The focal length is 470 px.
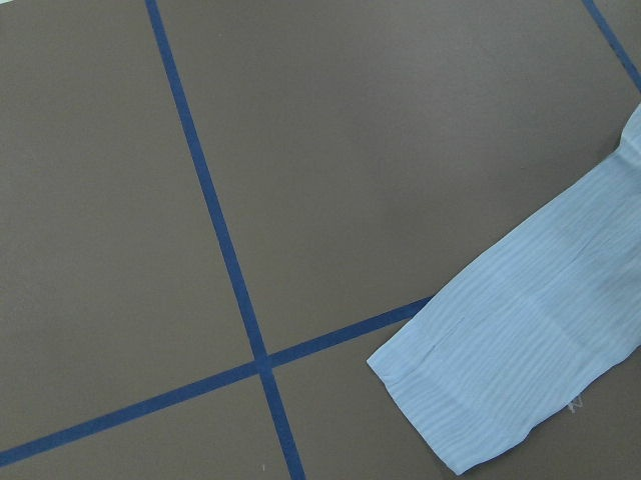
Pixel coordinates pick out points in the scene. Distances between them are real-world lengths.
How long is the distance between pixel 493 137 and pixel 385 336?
19.9 cm

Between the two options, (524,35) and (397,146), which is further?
(524,35)

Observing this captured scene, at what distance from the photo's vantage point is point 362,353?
1.162 feet

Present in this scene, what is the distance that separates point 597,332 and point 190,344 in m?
0.313

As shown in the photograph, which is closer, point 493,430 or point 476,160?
point 493,430

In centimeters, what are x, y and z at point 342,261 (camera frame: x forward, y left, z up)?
(37.3, -1.7, -1.5)

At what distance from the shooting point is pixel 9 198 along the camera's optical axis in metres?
0.384

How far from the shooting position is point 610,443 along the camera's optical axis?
340 mm

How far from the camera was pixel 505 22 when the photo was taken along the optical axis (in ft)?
1.449

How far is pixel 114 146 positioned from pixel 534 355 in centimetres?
38.1

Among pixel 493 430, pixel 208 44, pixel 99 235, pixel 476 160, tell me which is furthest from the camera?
pixel 208 44

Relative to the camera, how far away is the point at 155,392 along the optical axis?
1.125 ft

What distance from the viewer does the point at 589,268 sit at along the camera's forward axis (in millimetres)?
374

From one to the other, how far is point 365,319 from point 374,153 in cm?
14.3

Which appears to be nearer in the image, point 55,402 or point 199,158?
point 55,402

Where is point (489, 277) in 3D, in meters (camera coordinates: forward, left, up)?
(0.370, -0.134, -0.028)

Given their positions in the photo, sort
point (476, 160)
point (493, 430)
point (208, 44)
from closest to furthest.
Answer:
point (493, 430), point (476, 160), point (208, 44)

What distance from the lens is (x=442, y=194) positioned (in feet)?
1.284

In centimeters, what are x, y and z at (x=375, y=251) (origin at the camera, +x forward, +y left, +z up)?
(37.6, -4.4, -0.7)

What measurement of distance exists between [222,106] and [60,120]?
141 mm

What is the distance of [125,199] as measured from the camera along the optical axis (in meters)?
0.385

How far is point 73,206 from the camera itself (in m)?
0.382

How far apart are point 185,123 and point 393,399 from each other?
0.286 m
